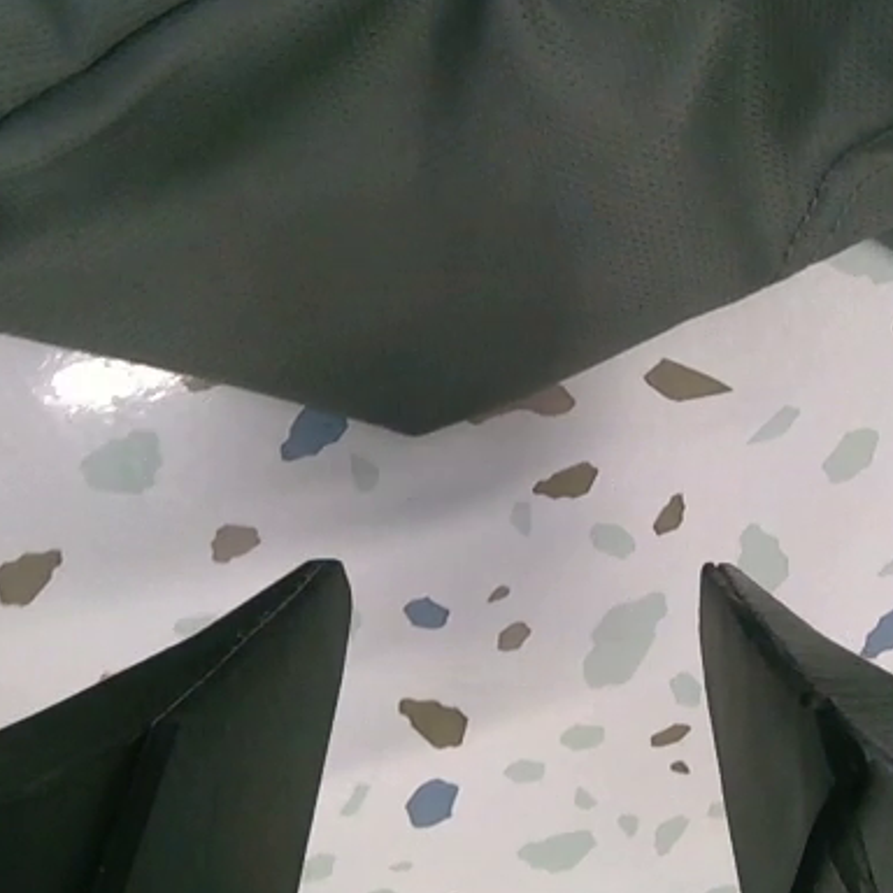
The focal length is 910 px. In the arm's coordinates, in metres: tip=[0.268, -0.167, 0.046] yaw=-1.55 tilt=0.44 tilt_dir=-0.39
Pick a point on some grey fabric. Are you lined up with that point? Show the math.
Grey fabric: pixel (373, 143)
Going straight down, the gripper lands at: (492, 474)
Error right in the image ≈ -0.019 m
Error up in the image ≈ 0.065 m
Image right, in the arm's axes = (cos(yaw), sin(yaw)) = (cos(-1.55), sin(-1.55)) = (0.021, -1.000)
Image up, in the arm's axes = (-sin(yaw), cos(yaw)) = (1.000, 0.021)
Move = error right × image right + error up × image up = -0.019 × (0.021, -1.000) + 0.065 × (1.000, 0.021) = (0.065, 0.020) m
Target = tip + move = (0.268, -0.167) + (0.065, 0.020) = (0.333, -0.147) m
Distance to move = √(0.065² + 0.020²) = 0.068 m
Lined up (within 0.02 m)? 0.068 ≥ 0.02, so no
